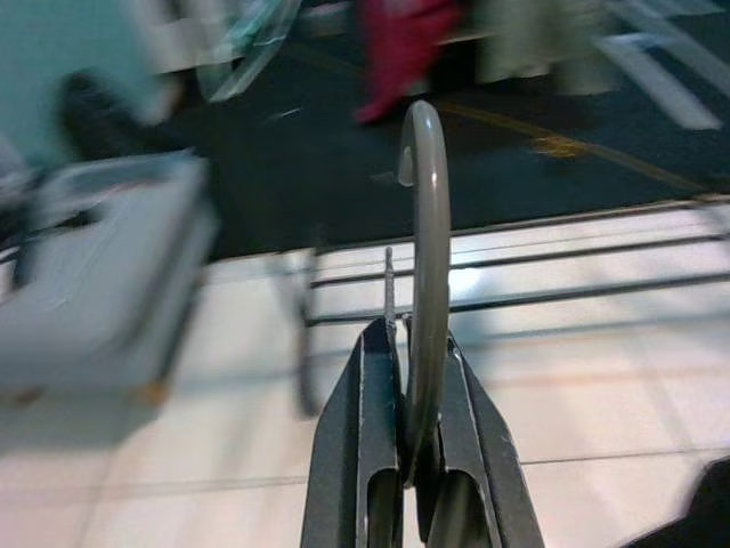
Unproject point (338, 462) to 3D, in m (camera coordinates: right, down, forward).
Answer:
(-0.004, 0.028, 0.068)

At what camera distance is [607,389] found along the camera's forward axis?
0.821 metres

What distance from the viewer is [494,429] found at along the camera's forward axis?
74mm

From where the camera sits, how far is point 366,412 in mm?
74

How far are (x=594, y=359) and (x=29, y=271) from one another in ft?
3.392

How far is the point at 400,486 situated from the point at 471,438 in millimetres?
13

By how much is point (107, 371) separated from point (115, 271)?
17.8cm

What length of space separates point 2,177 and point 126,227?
0.524m

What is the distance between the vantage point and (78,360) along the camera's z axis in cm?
75.7

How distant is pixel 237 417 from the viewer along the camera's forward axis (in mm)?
911

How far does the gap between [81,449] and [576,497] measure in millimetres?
929

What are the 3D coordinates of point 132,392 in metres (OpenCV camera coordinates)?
(-0.507, 0.263, 0.993)

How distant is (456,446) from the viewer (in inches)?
2.73

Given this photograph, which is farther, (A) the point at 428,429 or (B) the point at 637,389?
(B) the point at 637,389

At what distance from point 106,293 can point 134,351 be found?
4.31 inches

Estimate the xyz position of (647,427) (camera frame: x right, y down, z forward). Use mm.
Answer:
(476, 266, 772)

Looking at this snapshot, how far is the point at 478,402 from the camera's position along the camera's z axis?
78 mm

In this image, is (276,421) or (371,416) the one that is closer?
(371,416)

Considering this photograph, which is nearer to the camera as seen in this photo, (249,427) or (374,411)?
(374,411)

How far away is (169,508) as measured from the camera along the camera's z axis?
82.1 centimetres

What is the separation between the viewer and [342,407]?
0.253ft
